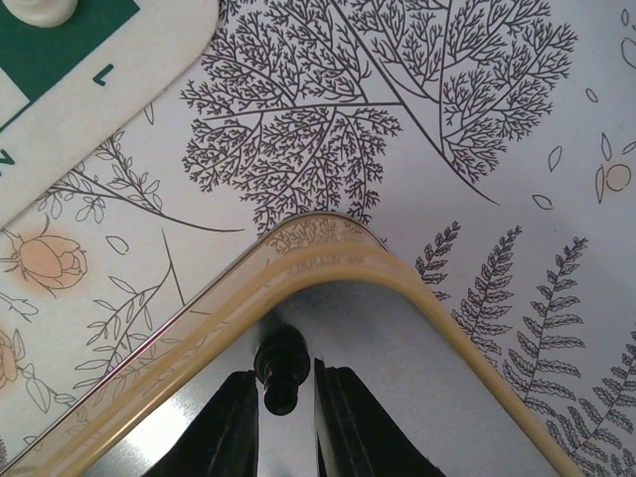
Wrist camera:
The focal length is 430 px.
Taking depth into account, pixel <182, 151> and pixel <25, 96> are 43 millimetres apart.
Between pixel <565, 383> and pixel <182, 151>, the lens is nearest to pixel <182, 151>.
Comparing how far pixel <581, 275> and pixel <25, 96> are from the camera, the nearer is pixel <25, 96>.
The estimated depth of pixel <532, 367> from the camera is 134 millimetres.
Looking through the camera, pixel <139, 245> is about 117 millimetres away.
Pixel <573, 442> lies at a distance from pixel <139, 245> of about 148 millimetres.
